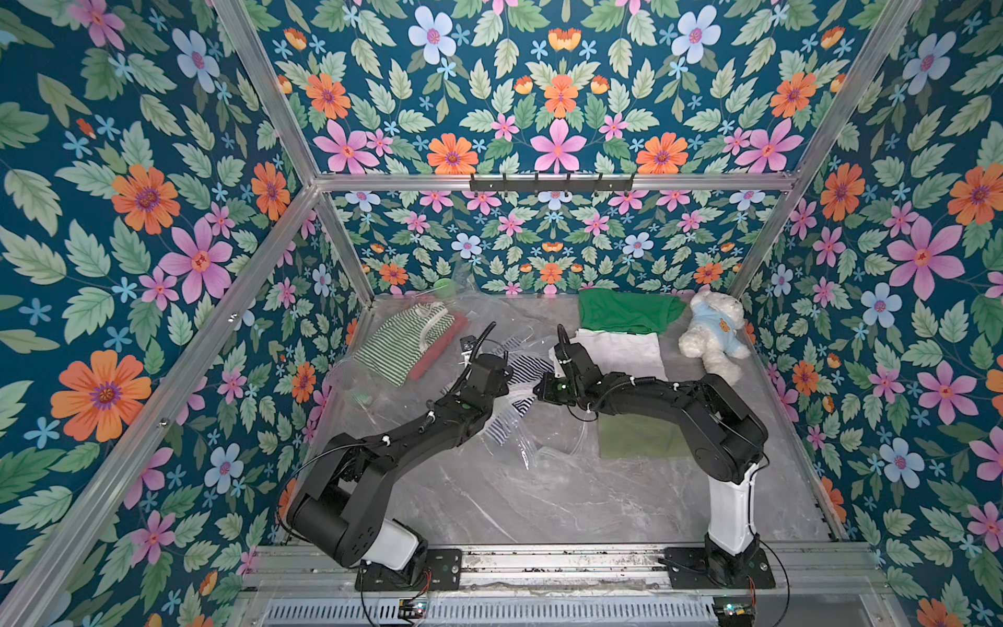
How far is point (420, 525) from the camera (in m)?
0.808
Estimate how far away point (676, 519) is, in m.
0.815
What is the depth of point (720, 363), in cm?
97.8
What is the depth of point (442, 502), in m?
0.837
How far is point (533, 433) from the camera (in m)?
0.925
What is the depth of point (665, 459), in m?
0.898
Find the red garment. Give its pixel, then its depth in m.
(443, 339), 1.062 m
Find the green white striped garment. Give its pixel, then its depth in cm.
(392, 350), 103.9 cm
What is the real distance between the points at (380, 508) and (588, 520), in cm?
50.5
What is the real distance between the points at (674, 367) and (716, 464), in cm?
56.0
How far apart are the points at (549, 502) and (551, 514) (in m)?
0.024
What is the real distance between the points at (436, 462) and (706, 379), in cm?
62.5
